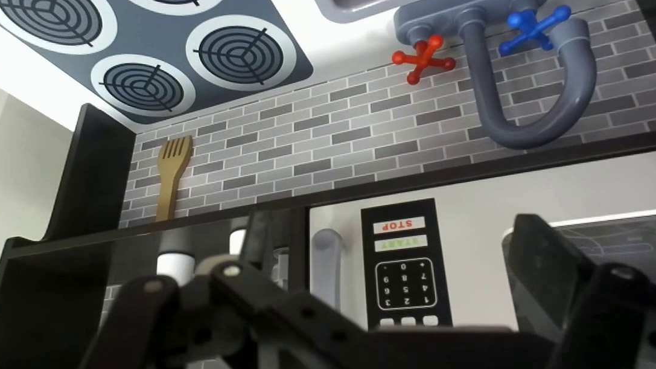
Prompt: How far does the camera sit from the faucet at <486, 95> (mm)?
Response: 355 millimetres.

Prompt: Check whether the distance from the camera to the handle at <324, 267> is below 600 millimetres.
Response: Yes.

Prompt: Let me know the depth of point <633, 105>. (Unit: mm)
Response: 374 millimetres.

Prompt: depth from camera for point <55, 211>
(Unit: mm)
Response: 474 millimetres.

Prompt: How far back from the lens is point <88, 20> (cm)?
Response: 42.2 centimetres.

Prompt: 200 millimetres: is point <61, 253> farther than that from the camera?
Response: Yes.

